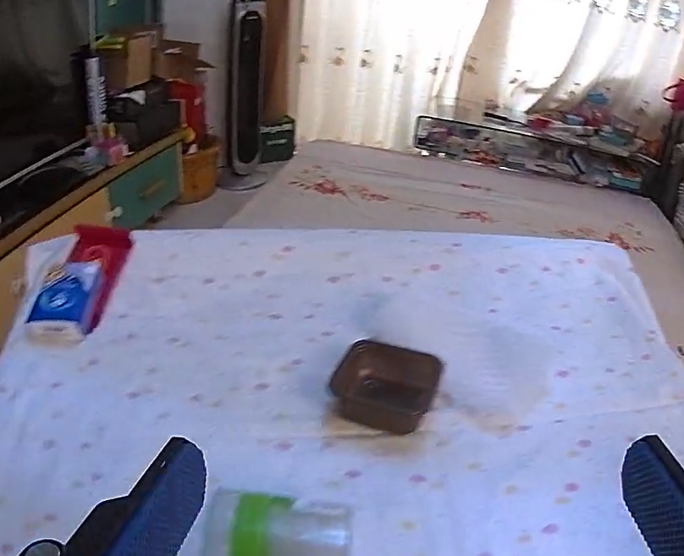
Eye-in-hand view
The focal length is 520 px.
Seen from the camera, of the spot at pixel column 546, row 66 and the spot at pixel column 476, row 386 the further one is the spot at pixel column 546, row 66.
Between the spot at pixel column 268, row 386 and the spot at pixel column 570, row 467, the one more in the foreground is the spot at pixel column 570, row 467.
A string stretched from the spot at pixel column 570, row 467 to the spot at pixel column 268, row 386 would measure 222 millimetres.
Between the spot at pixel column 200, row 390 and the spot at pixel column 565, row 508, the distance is 266 millimetres.
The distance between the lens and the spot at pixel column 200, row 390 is 367 millimetres.
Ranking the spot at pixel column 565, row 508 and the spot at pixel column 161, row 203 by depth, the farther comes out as the spot at pixel column 161, row 203.
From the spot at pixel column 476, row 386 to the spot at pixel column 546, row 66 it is 2716 millimetres.
